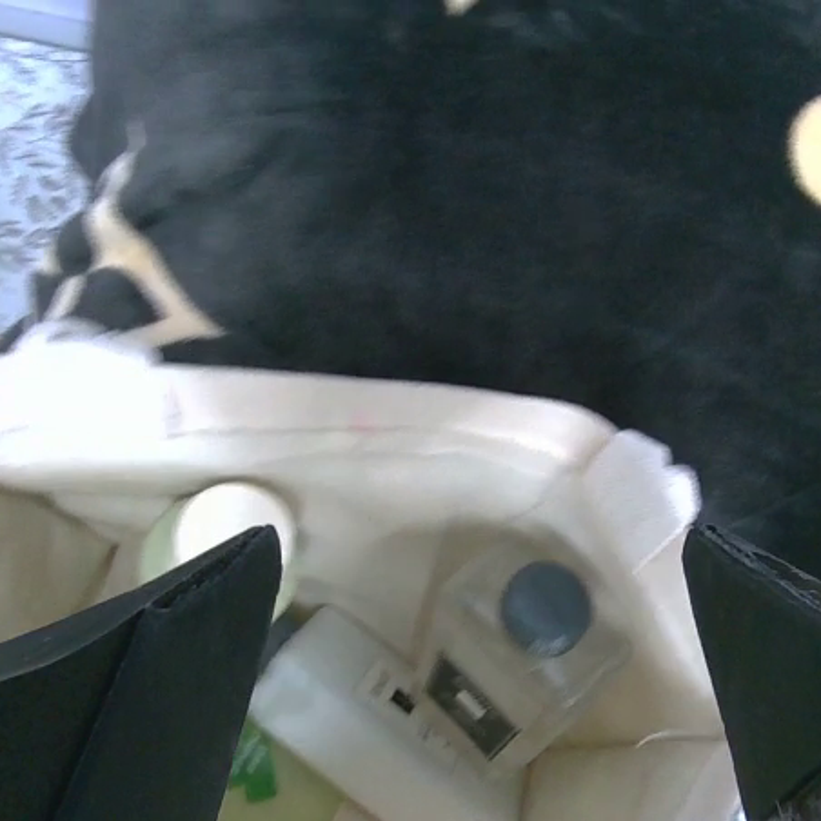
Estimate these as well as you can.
How far the fingers are from the white bottle at pixel (x=331, y=698)?
It's 270 millimeters.
If you want to line up with the canvas bag at pixel (x=46, y=453), is it a left or a right move?
From what I can see, left.
remaining gripper advance to the canvas bag at pixel (x=46, y=453)?
62 millimeters ahead.
